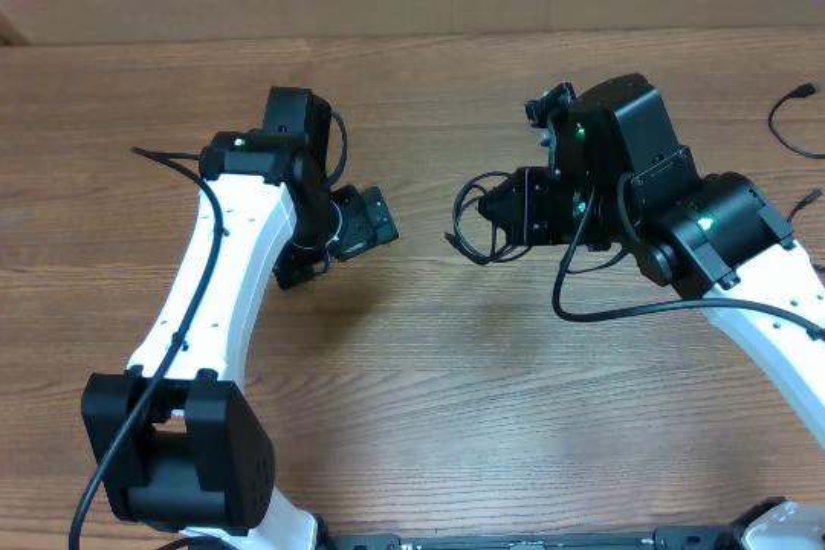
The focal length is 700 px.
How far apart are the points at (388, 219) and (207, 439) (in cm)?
36.3
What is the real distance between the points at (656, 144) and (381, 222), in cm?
35.1
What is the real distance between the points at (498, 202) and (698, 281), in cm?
25.1
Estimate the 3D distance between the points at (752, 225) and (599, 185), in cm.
13.4
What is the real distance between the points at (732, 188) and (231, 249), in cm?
34.7
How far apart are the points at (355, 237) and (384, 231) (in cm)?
3.4
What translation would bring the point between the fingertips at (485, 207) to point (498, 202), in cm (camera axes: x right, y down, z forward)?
1.3, -0.3, -1.6
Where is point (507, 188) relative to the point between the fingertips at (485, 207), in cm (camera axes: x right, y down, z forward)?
2.1, -1.2, -4.6
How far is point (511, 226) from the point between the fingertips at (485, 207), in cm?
9.2
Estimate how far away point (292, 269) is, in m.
0.721
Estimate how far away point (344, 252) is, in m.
0.725
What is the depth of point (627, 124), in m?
0.467
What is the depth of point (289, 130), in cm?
62.4
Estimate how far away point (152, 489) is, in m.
0.454
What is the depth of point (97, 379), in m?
0.429
